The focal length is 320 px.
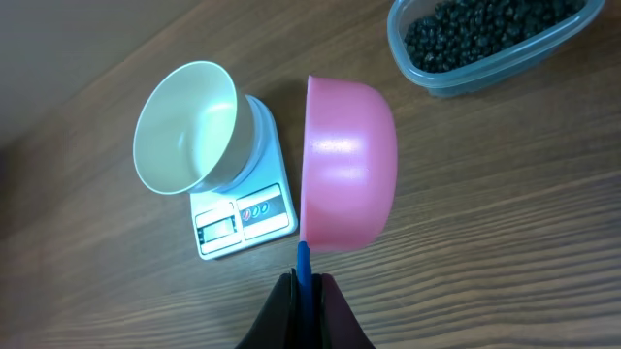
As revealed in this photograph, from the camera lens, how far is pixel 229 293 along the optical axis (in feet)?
1.337

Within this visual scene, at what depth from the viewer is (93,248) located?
55.9 centimetres

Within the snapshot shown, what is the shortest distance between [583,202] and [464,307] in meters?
0.137

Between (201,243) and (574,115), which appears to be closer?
(574,115)

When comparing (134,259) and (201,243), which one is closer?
(201,243)

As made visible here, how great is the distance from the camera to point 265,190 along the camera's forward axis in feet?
1.286

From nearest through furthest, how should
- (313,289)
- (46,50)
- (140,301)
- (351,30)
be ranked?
(313,289)
(351,30)
(140,301)
(46,50)

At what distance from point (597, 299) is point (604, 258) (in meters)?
0.033

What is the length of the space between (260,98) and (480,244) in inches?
13.27

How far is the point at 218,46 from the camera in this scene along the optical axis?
0.533 metres

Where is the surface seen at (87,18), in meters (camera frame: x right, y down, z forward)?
(-0.403, -0.285, 0.572)

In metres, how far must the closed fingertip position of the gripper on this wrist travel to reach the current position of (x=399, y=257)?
0.254

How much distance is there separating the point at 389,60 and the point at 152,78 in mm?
455

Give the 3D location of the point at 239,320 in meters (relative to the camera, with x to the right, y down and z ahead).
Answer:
(-0.085, 0.183, 0.392)

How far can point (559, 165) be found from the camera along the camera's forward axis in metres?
0.281

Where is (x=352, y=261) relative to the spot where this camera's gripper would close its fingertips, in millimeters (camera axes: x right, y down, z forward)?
(50, 61, 251)

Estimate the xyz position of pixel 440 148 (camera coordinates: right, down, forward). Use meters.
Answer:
(0.140, -0.026, 0.331)

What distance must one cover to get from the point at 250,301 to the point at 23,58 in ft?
2.188

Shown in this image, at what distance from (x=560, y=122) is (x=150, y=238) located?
547 mm

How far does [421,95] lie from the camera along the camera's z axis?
354 mm

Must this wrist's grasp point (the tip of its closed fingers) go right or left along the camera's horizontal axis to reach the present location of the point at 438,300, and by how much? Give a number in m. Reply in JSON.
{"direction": "right", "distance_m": 0.126}

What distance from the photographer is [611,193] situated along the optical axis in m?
0.261

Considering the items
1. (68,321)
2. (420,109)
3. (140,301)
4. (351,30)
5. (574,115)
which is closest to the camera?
(574,115)

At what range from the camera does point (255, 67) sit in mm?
481

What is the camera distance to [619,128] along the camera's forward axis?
0.268m

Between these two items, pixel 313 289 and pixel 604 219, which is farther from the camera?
pixel 604 219

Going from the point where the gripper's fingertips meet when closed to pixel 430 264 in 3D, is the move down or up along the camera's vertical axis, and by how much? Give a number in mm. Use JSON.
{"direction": "down", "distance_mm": 55}
